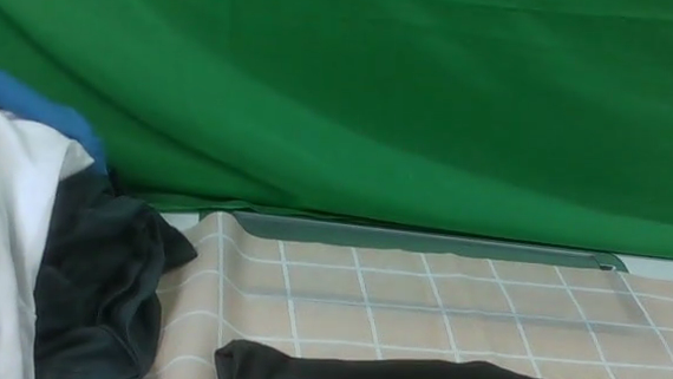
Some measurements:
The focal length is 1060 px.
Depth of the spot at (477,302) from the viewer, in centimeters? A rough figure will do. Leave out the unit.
67
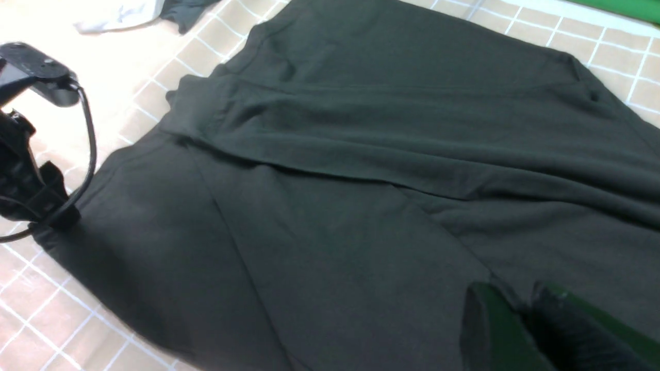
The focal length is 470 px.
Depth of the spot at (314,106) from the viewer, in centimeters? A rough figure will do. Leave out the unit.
50
